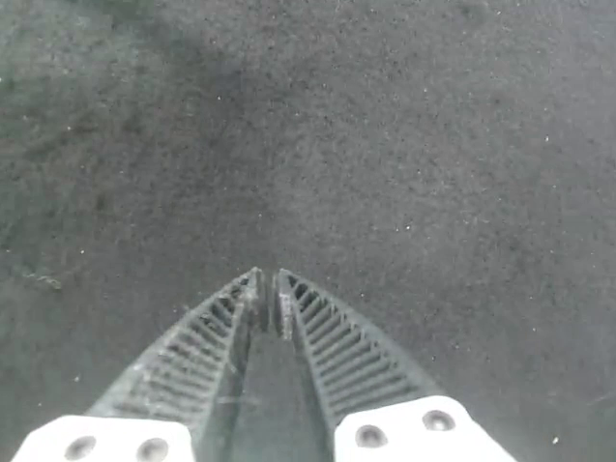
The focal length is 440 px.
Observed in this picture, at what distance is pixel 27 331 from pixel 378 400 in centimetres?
13.6

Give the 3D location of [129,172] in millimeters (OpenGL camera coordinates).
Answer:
(-70, 23, -172)

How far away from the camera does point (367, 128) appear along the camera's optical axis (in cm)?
18.5

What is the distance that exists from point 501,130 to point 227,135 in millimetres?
117

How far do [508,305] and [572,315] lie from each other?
1.08 inches

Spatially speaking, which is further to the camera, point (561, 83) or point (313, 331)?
point (561, 83)

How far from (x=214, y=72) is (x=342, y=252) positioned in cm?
9.2

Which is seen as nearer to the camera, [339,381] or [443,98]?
[339,381]

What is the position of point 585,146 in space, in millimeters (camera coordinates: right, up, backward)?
(121, 37, -193)

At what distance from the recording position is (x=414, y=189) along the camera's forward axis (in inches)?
7.20

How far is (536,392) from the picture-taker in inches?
6.85

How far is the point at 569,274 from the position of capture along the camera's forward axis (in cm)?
18.3

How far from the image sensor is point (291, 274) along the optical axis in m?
0.12

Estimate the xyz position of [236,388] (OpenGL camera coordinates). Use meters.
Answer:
(-0.016, -0.035, -0.100)

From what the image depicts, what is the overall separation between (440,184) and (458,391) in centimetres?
8.3

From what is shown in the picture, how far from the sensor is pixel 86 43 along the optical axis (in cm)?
17.9

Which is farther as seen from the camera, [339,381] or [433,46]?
[433,46]

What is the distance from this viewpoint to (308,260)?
0.17 meters

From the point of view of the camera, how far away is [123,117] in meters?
0.18

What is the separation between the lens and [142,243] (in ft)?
0.55

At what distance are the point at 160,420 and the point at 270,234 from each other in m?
0.10
